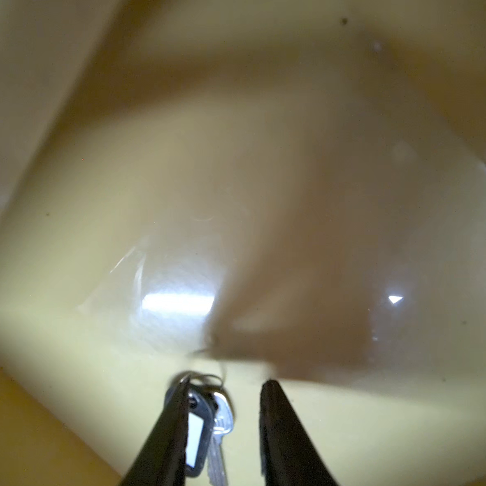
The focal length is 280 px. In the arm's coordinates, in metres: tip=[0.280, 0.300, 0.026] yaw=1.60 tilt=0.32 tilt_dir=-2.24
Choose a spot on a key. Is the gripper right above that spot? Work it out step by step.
Key: pixel (223, 415)
Going straight down, the gripper lands at: (238, 368)
Offset right in the picture: about -0.007 m
Offset up in the picture: about -0.023 m
Picture right, in the arm's axes = (cos(yaw), sin(yaw)) = (cos(1.60), sin(1.60)) = (-0.029, 1.000)
Picture up, in the arm's axes = (-sin(yaw), cos(yaw)) = (-1.000, -0.029)
Move = offset right * picture right + offset up * picture up = -0.007 * (-0.029, 1.000) + (-0.023) * (-1.000, -0.029) = (0.023, -0.006) m
New position = tip + move = (0.280, 0.300) + (0.023, -0.006) = (0.303, 0.294) m
Length of the move = sqrt(0.023^2 + (-0.006)^2) = 0.024 m
Lined up (within 0.02 m)? 0.024 >= 0.02, so no
